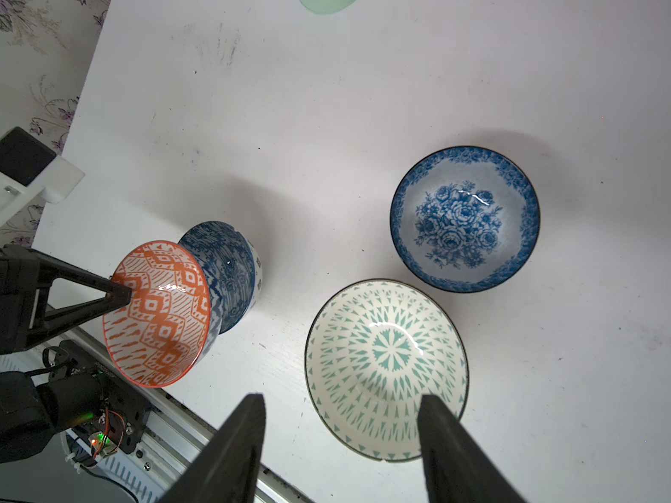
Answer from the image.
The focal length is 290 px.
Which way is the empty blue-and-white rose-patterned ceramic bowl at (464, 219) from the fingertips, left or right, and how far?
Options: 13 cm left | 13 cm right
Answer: 13 cm right
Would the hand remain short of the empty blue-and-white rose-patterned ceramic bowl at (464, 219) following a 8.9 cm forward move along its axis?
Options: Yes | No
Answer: Yes
